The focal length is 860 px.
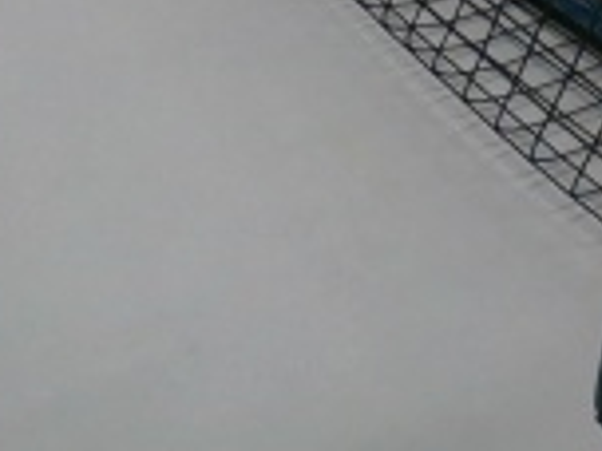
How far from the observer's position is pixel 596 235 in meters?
0.21

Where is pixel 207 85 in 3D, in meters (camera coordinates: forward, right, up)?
(0.244, -0.027, 0.039)

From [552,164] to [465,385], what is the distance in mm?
78

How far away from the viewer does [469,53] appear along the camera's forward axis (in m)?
0.26

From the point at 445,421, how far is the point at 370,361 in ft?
0.06

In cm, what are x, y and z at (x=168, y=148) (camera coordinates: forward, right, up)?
(22.2, -3.5, 2.0)

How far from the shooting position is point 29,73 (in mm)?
244

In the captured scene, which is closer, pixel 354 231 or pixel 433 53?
pixel 354 231

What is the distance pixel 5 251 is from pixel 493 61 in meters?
0.15

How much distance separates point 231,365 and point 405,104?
103 mm

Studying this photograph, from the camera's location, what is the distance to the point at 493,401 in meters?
0.17

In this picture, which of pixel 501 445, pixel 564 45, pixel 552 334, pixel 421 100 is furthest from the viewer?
pixel 564 45

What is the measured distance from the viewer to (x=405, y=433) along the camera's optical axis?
0.16 meters

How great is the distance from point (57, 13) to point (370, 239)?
133mm

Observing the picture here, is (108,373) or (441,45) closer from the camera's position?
(108,373)

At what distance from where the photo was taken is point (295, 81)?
24.8cm

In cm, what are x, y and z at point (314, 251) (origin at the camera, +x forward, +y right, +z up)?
(19.8, 0.3, -0.6)

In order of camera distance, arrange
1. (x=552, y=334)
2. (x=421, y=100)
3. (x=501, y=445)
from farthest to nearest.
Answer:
(x=421, y=100)
(x=552, y=334)
(x=501, y=445)

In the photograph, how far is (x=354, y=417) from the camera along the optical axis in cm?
16.5

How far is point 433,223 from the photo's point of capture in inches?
8.17

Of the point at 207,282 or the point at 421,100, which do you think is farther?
the point at 421,100

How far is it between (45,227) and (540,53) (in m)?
0.15

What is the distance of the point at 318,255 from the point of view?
197 mm
